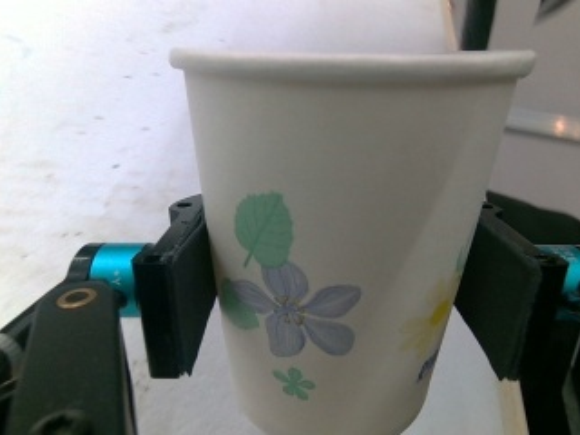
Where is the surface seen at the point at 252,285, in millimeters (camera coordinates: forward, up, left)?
(77, -13, 7)

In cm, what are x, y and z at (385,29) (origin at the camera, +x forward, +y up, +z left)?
(31.1, 15.0, -7.6)

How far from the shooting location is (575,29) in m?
1.389

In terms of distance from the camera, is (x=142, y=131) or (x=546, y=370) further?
(x=142, y=131)

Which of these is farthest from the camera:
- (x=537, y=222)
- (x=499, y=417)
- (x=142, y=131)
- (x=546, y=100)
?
(x=546, y=100)

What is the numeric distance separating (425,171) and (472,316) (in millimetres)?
46

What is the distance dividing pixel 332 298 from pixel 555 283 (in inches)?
1.59

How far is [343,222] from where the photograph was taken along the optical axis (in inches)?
2.53

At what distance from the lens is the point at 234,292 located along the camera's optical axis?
0.082 metres

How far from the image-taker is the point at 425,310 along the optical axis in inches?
3.03

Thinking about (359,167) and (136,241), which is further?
(136,241)

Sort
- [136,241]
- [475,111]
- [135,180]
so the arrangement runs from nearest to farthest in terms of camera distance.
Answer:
[475,111]
[136,241]
[135,180]

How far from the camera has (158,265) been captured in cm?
7.2

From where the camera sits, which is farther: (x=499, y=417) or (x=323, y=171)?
(x=499, y=417)

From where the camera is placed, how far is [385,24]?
0.317 meters

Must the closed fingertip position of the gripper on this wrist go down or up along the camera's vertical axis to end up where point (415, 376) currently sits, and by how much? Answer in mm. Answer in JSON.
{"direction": "down", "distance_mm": 28}

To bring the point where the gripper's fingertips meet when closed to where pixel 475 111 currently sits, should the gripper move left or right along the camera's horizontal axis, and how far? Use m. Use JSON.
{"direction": "right", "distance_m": 0.017}

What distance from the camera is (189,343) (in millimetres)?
82

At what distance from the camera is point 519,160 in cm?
104.2

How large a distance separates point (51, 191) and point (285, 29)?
8.07 inches

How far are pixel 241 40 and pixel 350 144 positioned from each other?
10.70 inches

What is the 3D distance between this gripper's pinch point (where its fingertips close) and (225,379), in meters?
0.083

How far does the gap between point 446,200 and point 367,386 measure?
1.67 inches

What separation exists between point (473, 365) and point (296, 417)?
0.359ft

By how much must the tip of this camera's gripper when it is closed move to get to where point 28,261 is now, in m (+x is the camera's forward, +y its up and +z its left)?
(0.076, -0.014, 0.137)

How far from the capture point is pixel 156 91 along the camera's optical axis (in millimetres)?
262

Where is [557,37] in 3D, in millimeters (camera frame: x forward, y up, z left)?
(1359, 635, -941)
